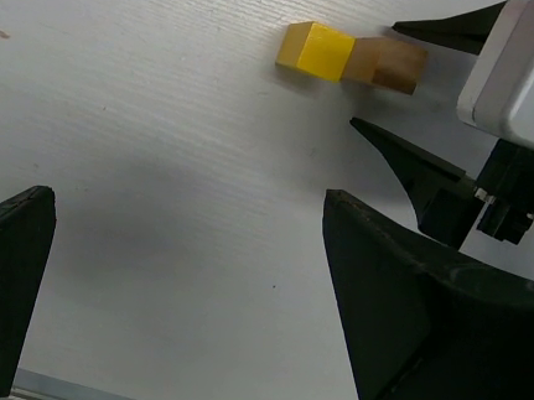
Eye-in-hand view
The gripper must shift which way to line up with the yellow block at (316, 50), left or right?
Confirmed: right.

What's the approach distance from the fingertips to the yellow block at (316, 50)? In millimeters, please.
Still 111 millimeters.

